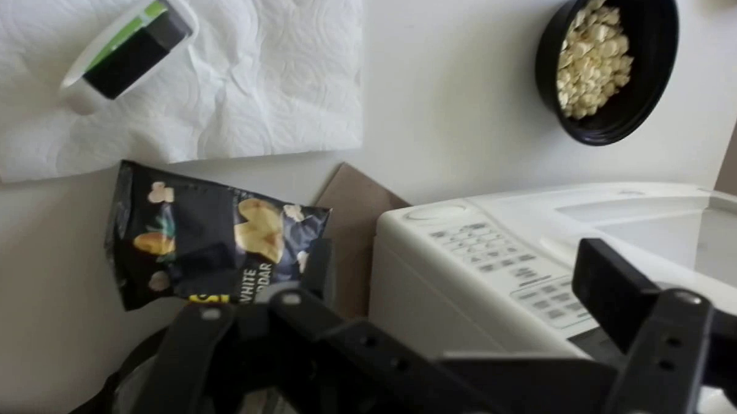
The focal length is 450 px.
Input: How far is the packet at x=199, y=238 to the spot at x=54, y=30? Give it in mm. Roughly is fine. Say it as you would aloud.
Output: one hundred sixty-eight millimetres
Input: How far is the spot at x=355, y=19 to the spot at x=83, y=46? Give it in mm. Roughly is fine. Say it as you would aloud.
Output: two hundred seven millimetres
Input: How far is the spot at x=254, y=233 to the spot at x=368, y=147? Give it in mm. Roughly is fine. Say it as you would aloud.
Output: one hundred forty millimetres
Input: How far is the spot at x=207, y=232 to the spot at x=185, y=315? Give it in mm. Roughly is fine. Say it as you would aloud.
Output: two hundred fifty-four millimetres
